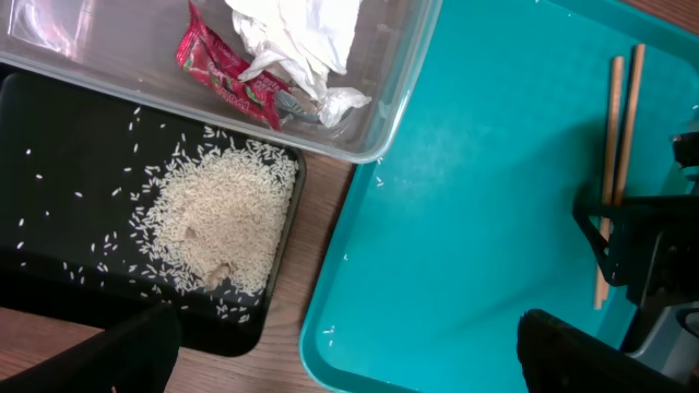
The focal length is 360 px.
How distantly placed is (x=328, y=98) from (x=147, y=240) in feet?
0.664

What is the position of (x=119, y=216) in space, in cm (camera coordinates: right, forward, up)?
(-20.3, 30.7, -1.7)

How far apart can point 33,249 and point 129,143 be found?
128mm

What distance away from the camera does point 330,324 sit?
33.6 centimetres

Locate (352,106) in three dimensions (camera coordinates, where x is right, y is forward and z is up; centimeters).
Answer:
(0.0, 28.4, 7.3)

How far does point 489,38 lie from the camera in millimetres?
312

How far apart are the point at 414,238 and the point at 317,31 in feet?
0.639

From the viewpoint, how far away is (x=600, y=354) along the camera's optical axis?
0.068 meters

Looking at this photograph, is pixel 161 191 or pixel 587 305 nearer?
pixel 161 191

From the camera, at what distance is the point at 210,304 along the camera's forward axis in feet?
1.064

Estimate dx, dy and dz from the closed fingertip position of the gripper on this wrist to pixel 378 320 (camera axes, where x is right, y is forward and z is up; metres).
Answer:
(0.026, 0.243, -0.084)

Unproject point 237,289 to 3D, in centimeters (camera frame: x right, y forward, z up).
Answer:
(-10.5, 32.3, -8.4)

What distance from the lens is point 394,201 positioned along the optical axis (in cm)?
32.4

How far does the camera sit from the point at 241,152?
0.307 metres

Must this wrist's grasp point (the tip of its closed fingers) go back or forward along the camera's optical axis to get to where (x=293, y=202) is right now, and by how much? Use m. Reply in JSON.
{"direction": "forward", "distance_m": 0.219}

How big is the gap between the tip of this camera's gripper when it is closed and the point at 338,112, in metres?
0.211

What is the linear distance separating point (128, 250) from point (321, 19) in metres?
0.257

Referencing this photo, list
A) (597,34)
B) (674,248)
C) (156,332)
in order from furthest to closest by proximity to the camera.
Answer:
(597,34) → (674,248) → (156,332)

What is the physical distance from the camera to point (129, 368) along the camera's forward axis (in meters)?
0.074

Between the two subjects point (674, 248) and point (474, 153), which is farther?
point (474, 153)

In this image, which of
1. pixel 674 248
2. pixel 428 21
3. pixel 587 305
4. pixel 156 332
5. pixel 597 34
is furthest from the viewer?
pixel 587 305

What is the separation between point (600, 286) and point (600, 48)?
8.96 inches

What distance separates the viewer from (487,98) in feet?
1.044

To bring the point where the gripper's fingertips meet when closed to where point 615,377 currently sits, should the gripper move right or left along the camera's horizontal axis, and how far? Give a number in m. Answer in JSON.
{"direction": "right", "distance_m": 0.048}

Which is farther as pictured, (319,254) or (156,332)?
(319,254)

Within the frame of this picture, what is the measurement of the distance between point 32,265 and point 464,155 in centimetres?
39.7

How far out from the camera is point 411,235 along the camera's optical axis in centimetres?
33.0
